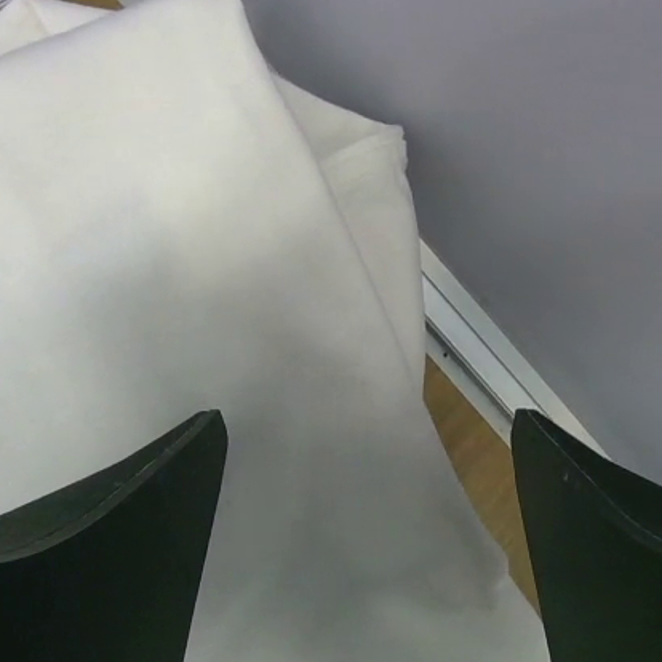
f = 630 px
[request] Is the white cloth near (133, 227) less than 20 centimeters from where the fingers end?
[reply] yes
